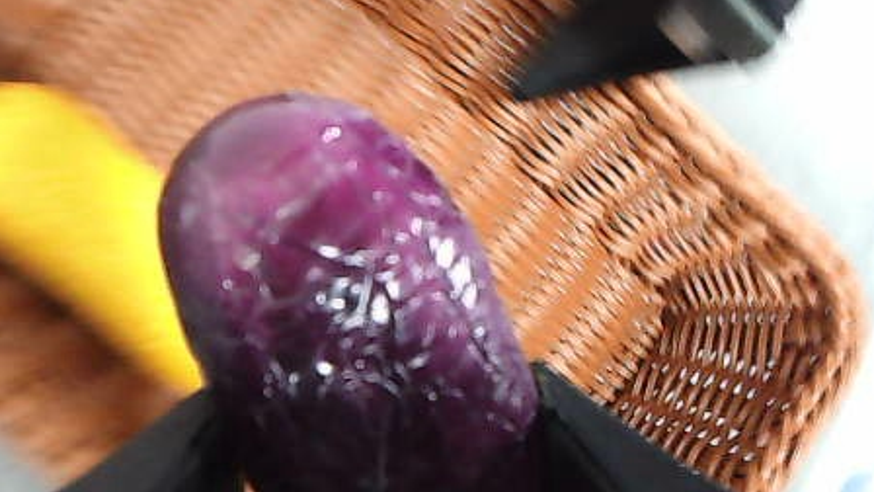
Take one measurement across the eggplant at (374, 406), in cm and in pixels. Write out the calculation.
True span ≈ 3.6 cm
Opposite edges: (242, 462), (518, 347)
Apparent span = √((518 - 242)² + (462 - 347)²) = 299 px
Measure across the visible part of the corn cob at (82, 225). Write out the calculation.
True span ≈ 5.3 cm
Opposite edges: (37, 281), (142, 152)
Apparent span = √((142 - 37)² + (281 - 152)²) = 166 px
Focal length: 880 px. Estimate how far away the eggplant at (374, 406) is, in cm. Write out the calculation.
Distance from the camera = focal length · true span / apparent span = 880 · 3.6 / 299 = 10.6 cm
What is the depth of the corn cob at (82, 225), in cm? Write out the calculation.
Distance from the camera = focal length · true span / apparent span = 880 · 5.3 / 166 = 28.1 cm
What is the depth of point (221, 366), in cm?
10.2
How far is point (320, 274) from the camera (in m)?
0.097
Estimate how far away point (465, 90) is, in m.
0.348
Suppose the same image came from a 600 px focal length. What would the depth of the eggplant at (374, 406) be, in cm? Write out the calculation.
Distance from the camera = focal length · true span / apparent span = 600 · 3.6 / 299 = 7.2 cm
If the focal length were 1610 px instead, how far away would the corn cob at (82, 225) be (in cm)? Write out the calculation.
Distance from the camera = focal length · true span / apparent span = 1610 · 5.3 / 166 = 51.4 cm
